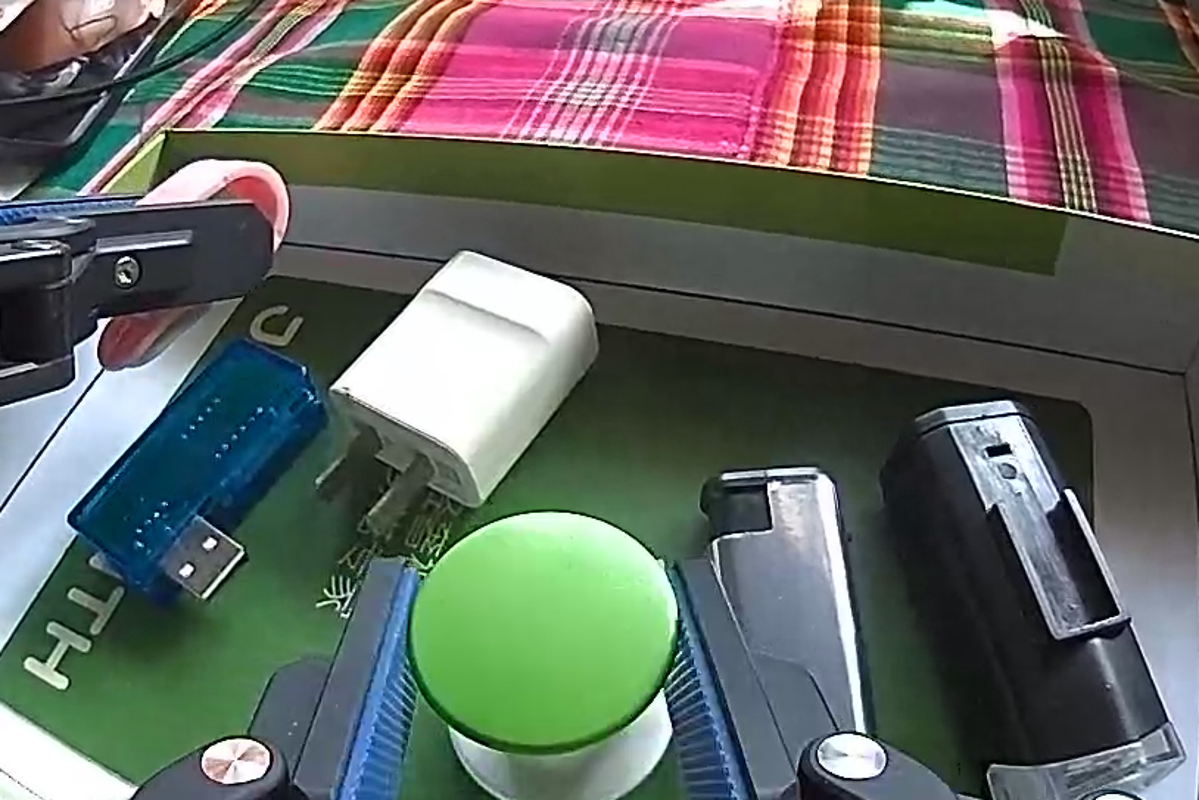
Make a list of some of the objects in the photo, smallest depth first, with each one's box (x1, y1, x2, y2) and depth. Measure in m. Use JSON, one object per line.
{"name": "white power adapter", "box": [320, 252, 597, 535], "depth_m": 0.155}
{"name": "blue USB device", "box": [68, 339, 326, 603], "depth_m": 0.155}

